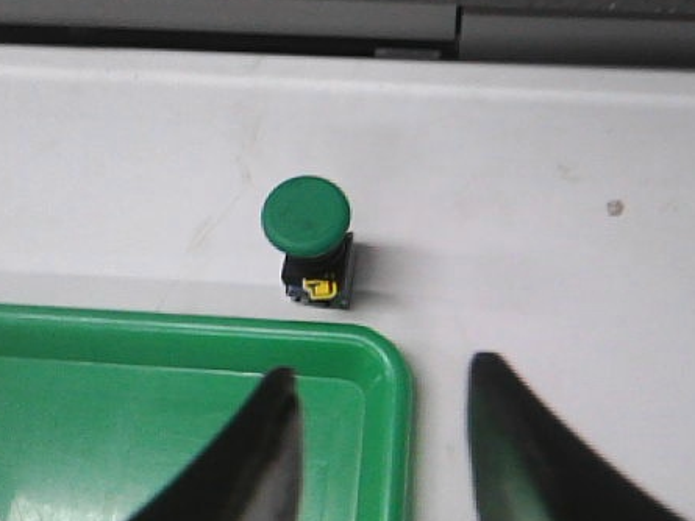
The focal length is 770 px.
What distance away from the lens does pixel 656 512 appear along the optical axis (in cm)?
7.4

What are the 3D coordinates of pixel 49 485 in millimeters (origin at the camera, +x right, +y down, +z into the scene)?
(-134, 101, 363)

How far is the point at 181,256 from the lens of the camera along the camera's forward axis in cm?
40.6

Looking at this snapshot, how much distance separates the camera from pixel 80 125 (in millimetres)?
446

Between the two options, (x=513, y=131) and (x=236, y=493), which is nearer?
(x=236, y=493)

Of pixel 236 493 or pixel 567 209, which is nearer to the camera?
pixel 236 493

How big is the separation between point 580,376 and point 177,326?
0.19 m

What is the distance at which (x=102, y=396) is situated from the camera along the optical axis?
37.8 centimetres

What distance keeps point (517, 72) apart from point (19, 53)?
0.30 m

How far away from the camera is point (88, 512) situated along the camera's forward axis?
14.06 inches

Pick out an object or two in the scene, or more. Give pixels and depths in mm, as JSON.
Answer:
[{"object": "green tray", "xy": [350, 350], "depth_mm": 357}]

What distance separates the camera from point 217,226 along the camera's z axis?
413mm

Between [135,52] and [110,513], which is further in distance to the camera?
[135,52]

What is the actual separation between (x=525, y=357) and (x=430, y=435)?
0.06 metres

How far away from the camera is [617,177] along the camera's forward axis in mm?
408

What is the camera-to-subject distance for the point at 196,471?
3.34 inches

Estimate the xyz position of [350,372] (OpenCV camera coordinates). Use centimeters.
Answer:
(0.2, 5.2, 36.8)

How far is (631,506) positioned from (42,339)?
348 millimetres
